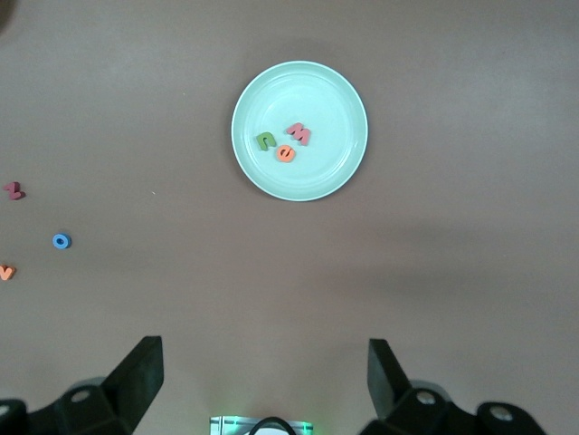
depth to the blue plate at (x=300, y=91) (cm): 51.4
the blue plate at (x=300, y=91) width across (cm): 19.7
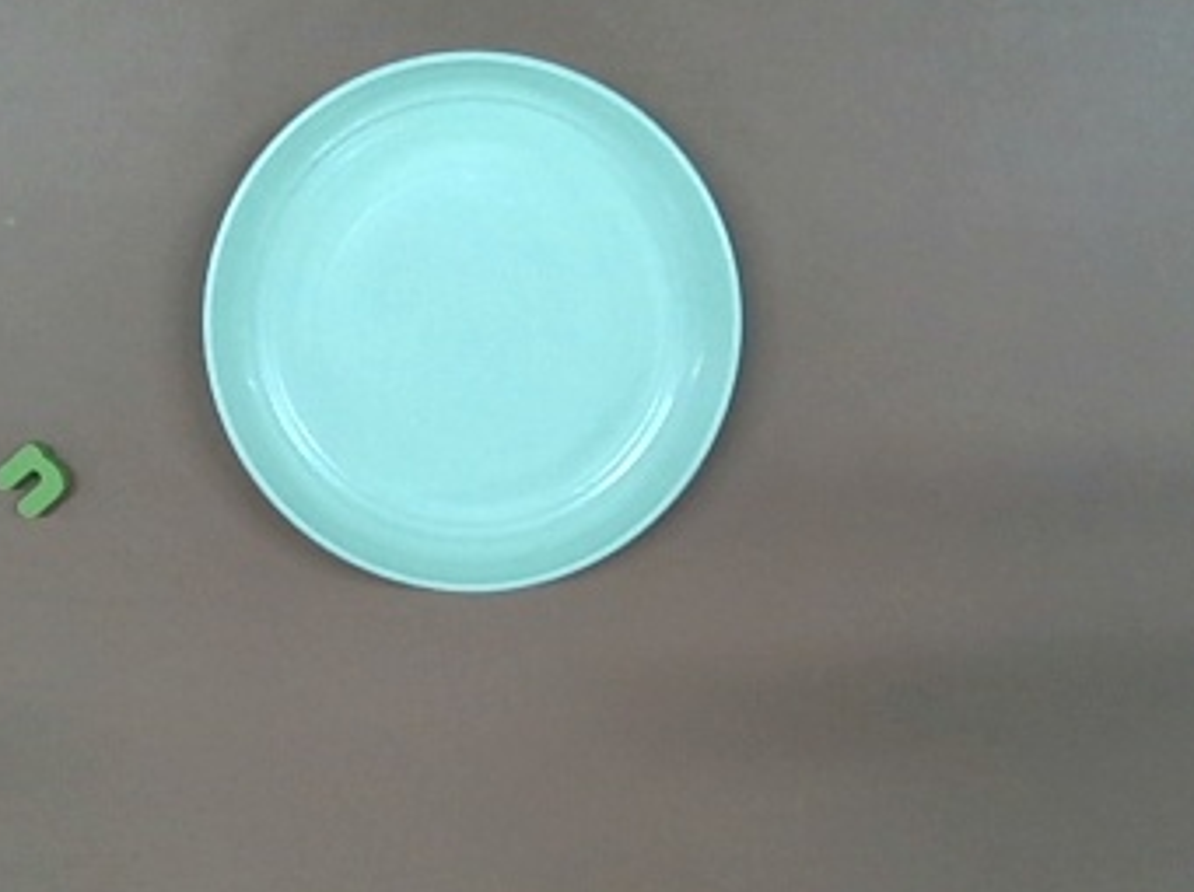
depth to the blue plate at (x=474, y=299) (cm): 51.8
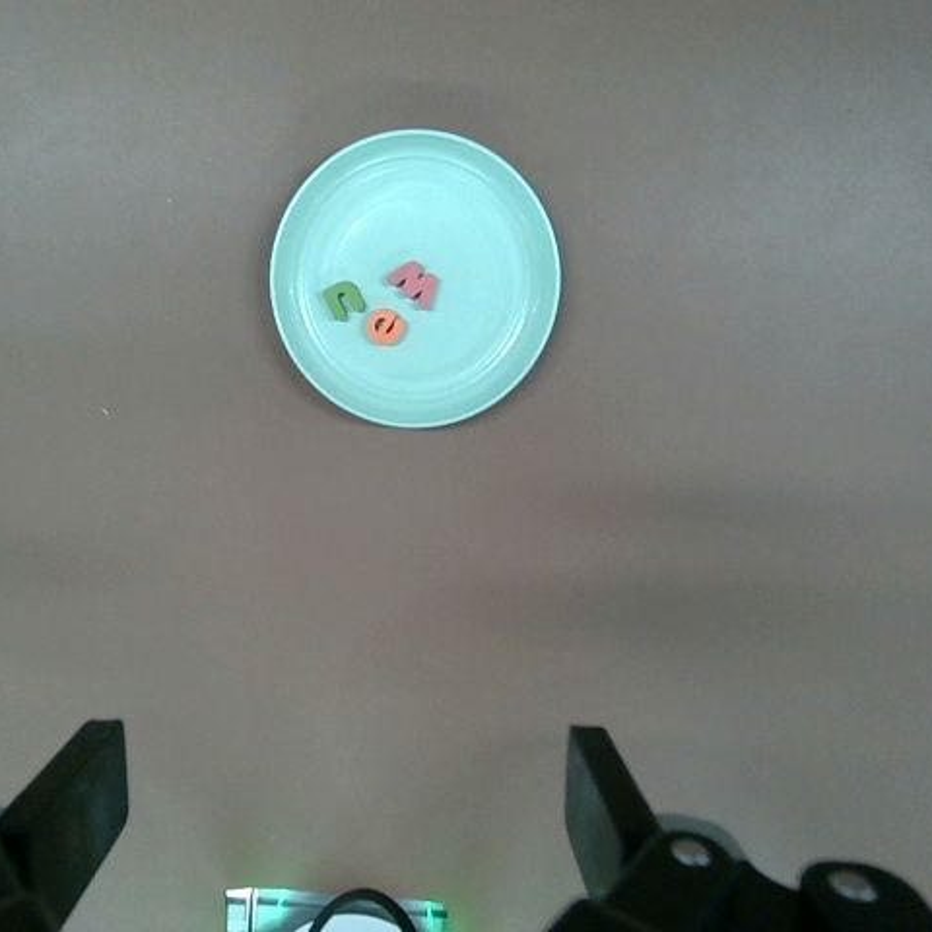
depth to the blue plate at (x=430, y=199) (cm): 51.9
